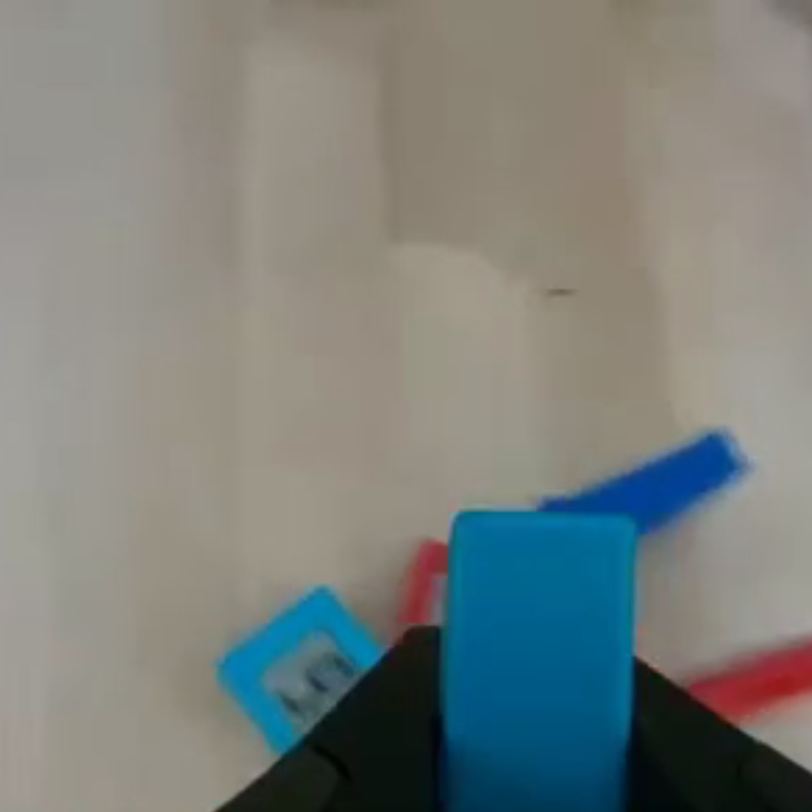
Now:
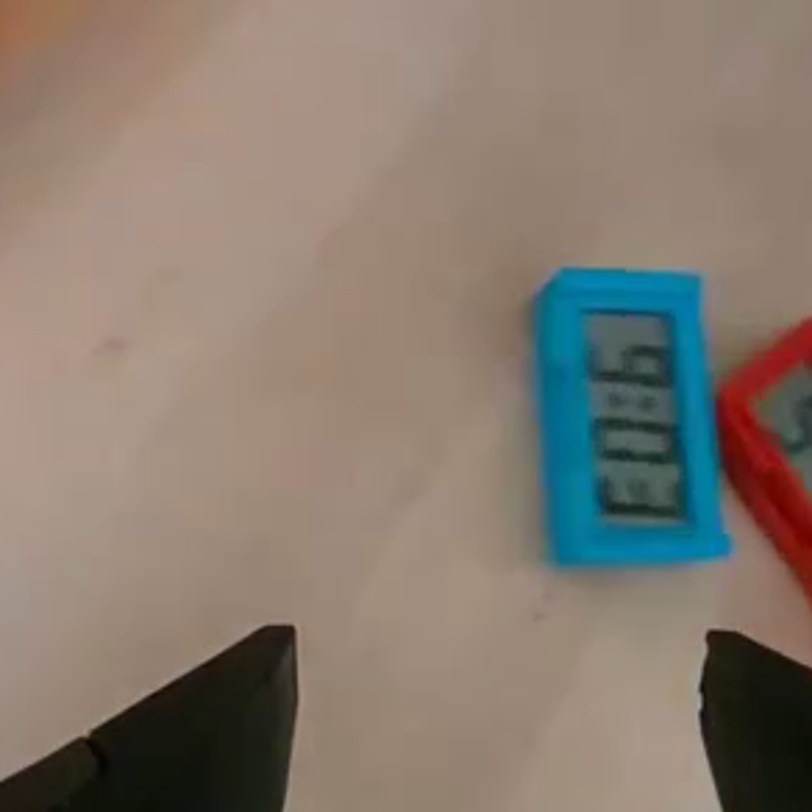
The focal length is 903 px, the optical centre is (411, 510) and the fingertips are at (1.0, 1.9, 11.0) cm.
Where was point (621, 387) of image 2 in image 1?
[322, 703]
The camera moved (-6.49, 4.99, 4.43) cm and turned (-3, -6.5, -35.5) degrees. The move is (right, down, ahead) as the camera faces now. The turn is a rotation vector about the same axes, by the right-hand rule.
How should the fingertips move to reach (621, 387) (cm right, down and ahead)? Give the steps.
Match in image 1: (322, 703)
Lens distortion: small
Without the rotation = (322, 703) rotated by (3, 6.5, 35.5) degrees = (339, 600)
Parallax in x = 339 - 621 = -282 px
Pixels from centre = 339 - 411 = -72 px
Depth = (focal length · move right - pixels from centre · move ahead) / parallax = (903 · (-6.49) - (-72) · 4.43) / (-282) = (-5860.47 - (-318.96)) / (-282) = -5541.51 / (-282) = 19.7 cm
Right of the camera = (x - centre x) · depth / focal length = (621 - 411) · 19.7 / 903 = 4.6 cm
Down from the camera = (y - centre y) · depth / focal length = (387 - 510) · 19.7 / 903 = -2.7 cm
Offset = (right, down, depth) - fingertips = (4.6, -2.7, 19.7) - (1.0, 1.9, 11.0) = (3.6, -4.6, 8.7) cm
Between the fingers? no
